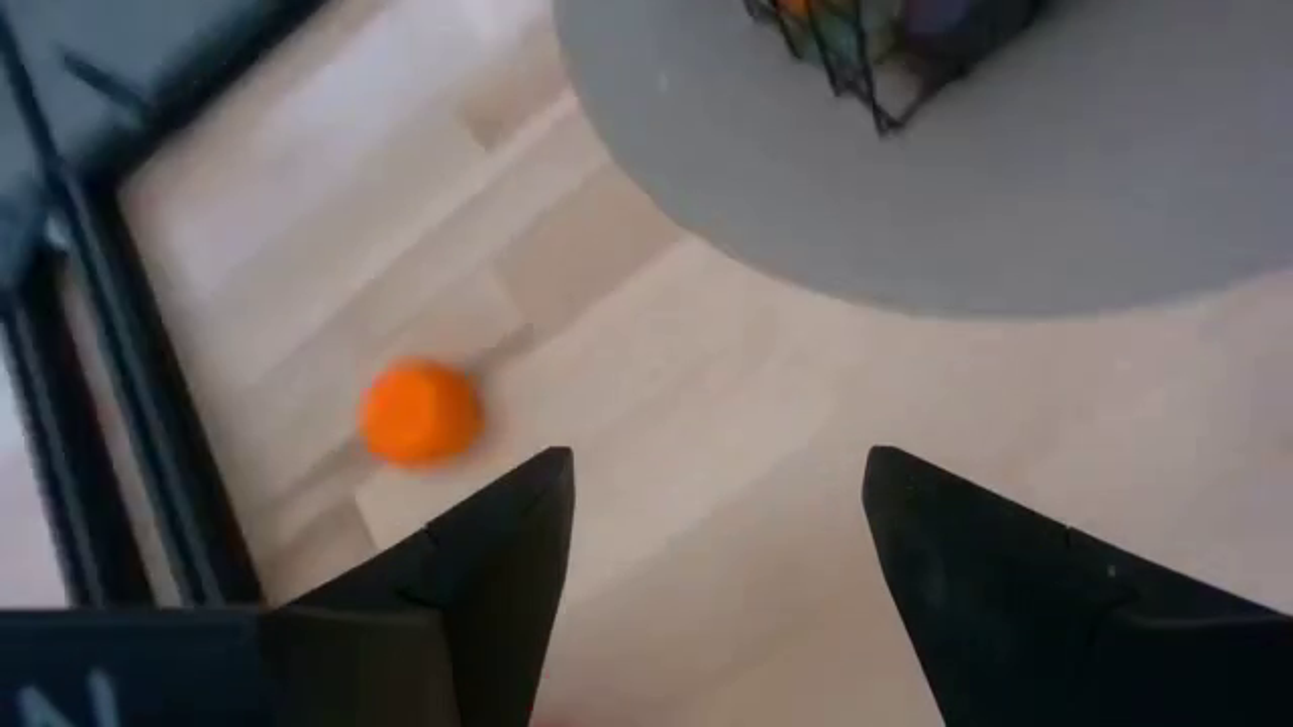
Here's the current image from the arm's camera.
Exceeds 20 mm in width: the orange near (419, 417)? Yep
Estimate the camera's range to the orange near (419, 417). About 244 mm
